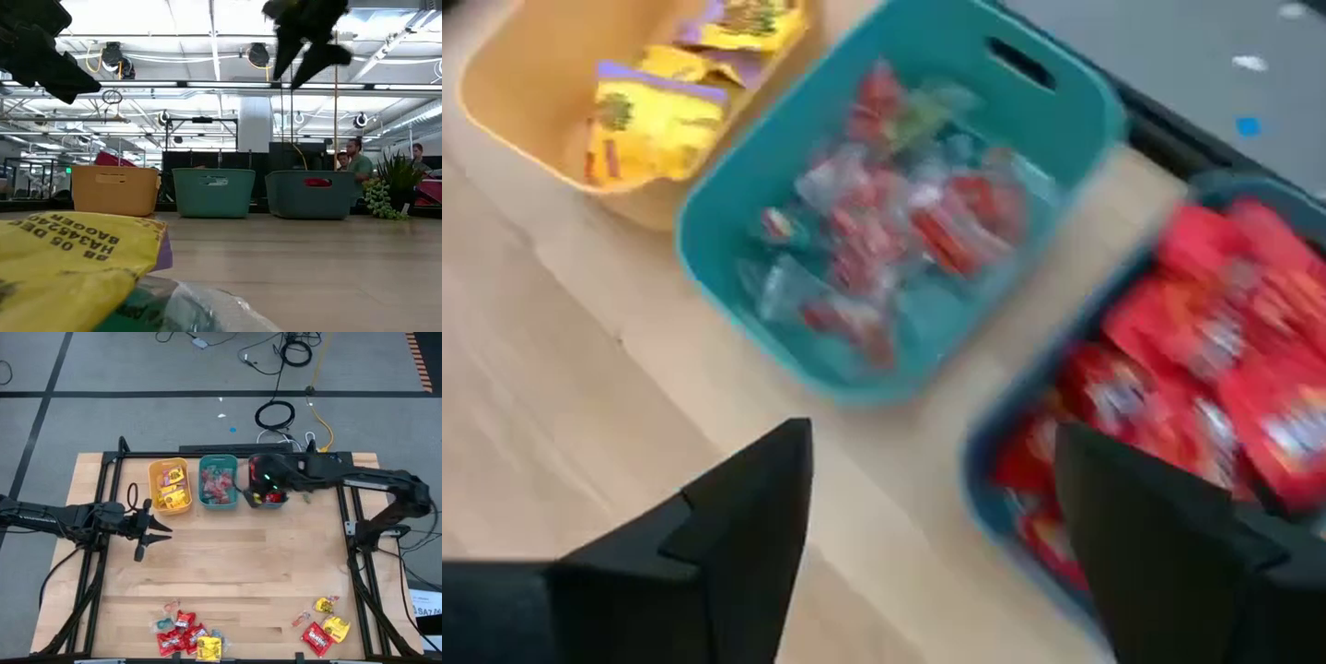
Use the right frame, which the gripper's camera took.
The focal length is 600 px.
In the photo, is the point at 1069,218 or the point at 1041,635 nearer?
the point at 1041,635

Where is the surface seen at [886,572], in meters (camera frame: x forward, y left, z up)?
(0.308, -0.001, -0.125)

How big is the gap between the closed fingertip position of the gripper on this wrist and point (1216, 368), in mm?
209

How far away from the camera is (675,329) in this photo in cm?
35.8

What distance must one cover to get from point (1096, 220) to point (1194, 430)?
0.15 meters

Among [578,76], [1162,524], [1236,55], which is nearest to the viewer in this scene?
[1162,524]

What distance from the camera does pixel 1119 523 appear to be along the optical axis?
83 mm

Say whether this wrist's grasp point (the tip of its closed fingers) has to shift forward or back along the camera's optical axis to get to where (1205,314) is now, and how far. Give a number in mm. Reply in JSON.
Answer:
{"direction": "forward", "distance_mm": 157}

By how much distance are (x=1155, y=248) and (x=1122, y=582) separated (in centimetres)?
21.9

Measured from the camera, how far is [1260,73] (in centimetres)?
131.1

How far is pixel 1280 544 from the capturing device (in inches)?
2.47

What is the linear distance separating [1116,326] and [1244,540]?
226 mm

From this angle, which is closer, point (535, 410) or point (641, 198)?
point (641, 198)

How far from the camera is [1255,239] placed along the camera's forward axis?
0.27m

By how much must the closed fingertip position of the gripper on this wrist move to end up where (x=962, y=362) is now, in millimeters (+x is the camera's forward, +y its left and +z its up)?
(227, -34, 2)

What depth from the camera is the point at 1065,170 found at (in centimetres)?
33.3

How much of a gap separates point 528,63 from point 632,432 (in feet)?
0.75

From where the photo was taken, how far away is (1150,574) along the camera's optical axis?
0.248ft

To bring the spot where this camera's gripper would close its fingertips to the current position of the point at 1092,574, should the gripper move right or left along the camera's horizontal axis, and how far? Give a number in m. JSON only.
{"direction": "right", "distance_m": 0.022}

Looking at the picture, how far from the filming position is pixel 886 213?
320mm

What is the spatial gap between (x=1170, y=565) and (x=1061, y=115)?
0.952ft

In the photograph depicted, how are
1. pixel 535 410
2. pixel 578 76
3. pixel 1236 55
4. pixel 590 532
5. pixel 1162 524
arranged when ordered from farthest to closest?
pixel 1236 55 > pixel 578 76 > pixel 535 410 > pixel 590 532 > pixel 1162 524

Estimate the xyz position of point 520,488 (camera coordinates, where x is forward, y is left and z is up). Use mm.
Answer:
(339, 210, -90)

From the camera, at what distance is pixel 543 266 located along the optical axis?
37.9 centimetres

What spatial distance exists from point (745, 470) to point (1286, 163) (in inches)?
58.92

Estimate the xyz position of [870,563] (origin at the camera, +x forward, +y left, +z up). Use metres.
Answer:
(0.310, 0.007, -0.121)

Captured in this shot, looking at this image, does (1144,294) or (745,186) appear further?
(745,186)
